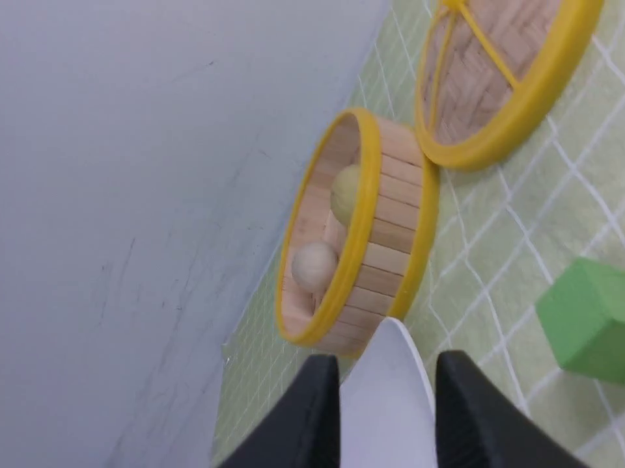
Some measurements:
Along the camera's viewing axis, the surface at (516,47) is 14 inches out.
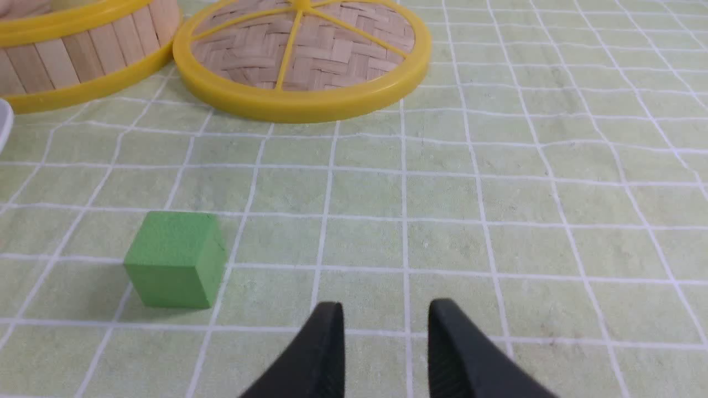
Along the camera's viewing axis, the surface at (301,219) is 12 inches out.
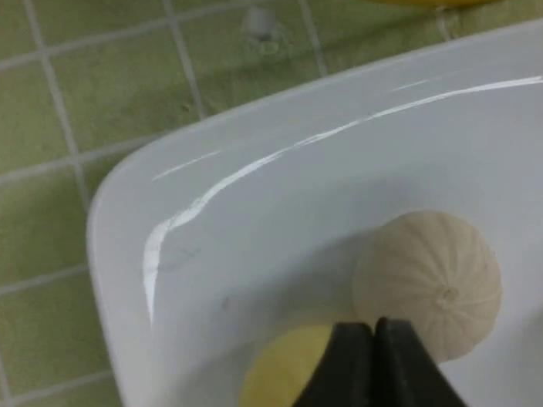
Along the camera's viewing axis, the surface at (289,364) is 9 inches out.
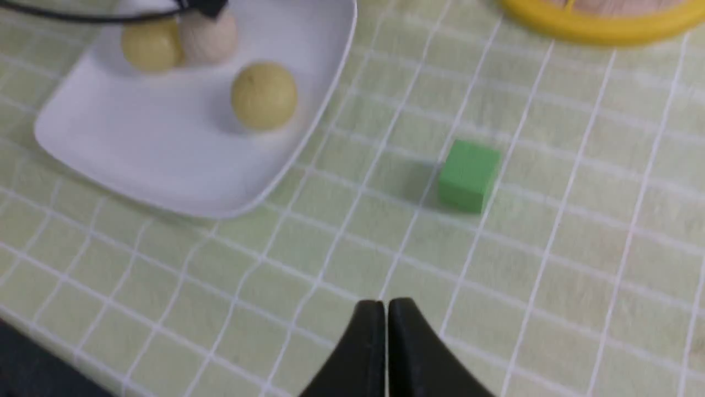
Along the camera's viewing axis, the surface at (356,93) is 17 inches out.
